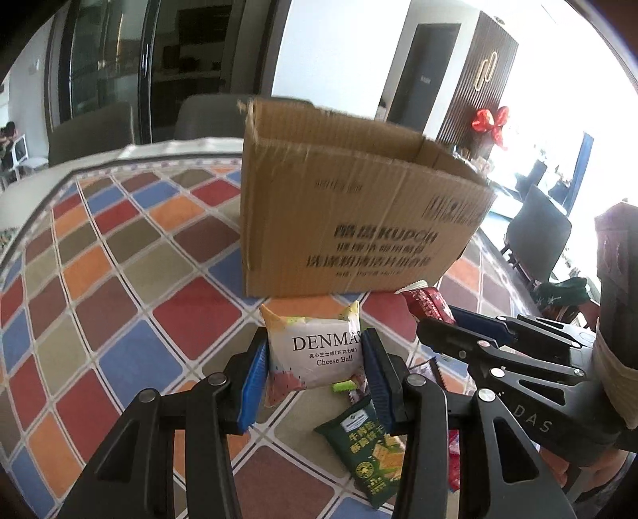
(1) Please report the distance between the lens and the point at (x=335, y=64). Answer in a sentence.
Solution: The point at (x=335, y=64) lies at roughly 36.5 in from the camera.
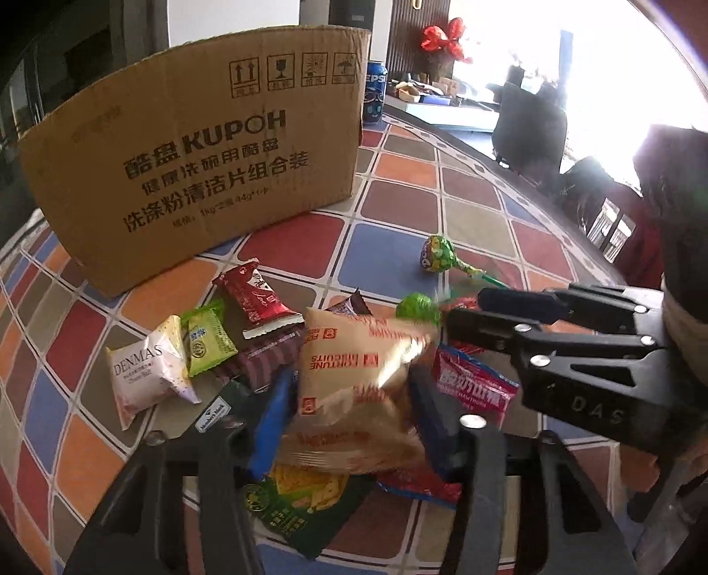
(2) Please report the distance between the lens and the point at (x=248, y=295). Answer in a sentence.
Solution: The point at (x=248, y=295) lies at roughly 5.7 in from the camera.
